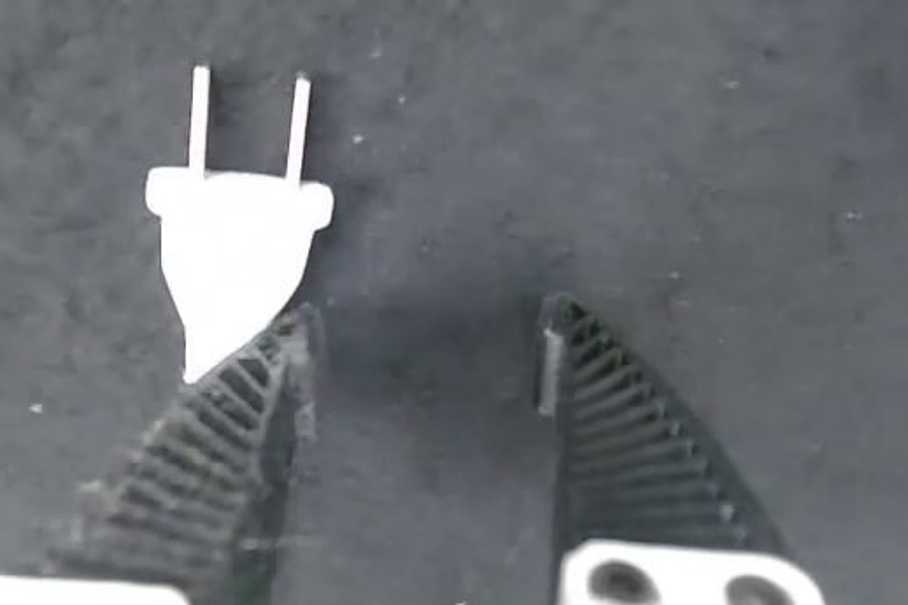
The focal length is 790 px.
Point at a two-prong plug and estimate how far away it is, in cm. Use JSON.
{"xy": [234, 230], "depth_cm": 11.0}
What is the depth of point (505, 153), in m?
0.113
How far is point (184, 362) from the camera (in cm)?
12.3
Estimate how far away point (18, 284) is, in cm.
11.6
